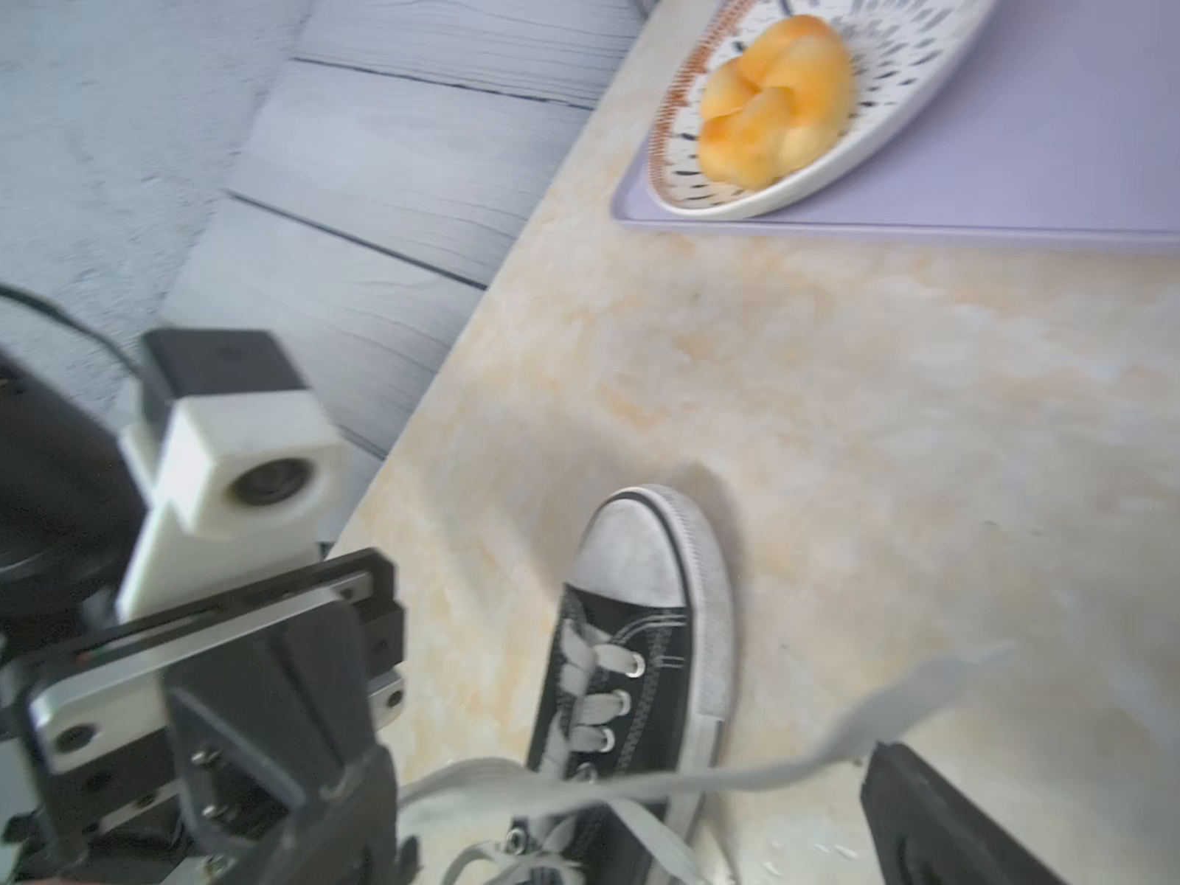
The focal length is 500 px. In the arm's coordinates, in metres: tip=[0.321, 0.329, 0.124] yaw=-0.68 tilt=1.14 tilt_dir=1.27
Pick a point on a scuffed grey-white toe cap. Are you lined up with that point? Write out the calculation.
Scuffed grey-white toe cap: at (626, 563)
Going straight down, the gripper lands at: (843, 770)
Offset right in the picture: about -0.069 m
Offset up in the picture: about 0.074 m
Picture right, in the arm's axes = (cos(yaw), sin(yaw)) = (cos(-0.68), sin(-0.68)) = (0.778, -0.629)
Picture up, in the arm's axes = (-sin(yaw), cos(yaw)) = (0.629, 0.778)
Move = offset right * picture right + offset up * picture up = -0.069 * (0.778, -0.629) + 0.074 * (0.629, 0.778) = (-0.007, 0.101) m
Target = tip + move = (0.321, 0.329) + (-0.007, 0.101) = (0.314, 0.430) m
Distance to move = sqrt((-0.007)^2 + 0.101^2) = 0.101 m
Lined up (within 0.02 m)? 0.101 >= 0.02, so no
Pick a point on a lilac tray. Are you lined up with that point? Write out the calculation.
Lilac tray: at (1128, 124)
Going straight down, the gripper lands at: (843, 770)
Offset right in the picture: about 0.143 m
Offset up in the picture: about 0.184 m
Picture right, in the arm's axes = (cos(yaw), sin(yaw)) = (cos(-0.68), sin(-0.68)) = (0.778, -0.629)
Picture up, in the arm's axes = (-sin(yaw), cos(yaw)) = (0.629, 0.778)
Move = offset right * picture right + offset up * picture up = 0.143 * (0.778, -0.629) + 0.184 * (0.629, 0.778) = (0.227, 0.053) m
Target = tip + move = (0.321, 0.329) + (0.227, 0.053) = (0.548, 0.382) m
Distance to move = sqrt(0.227^2 + 0.053^2) = 0.233 m
Lined up (within 0.02 m)? 0.233 >= 0.02, so no
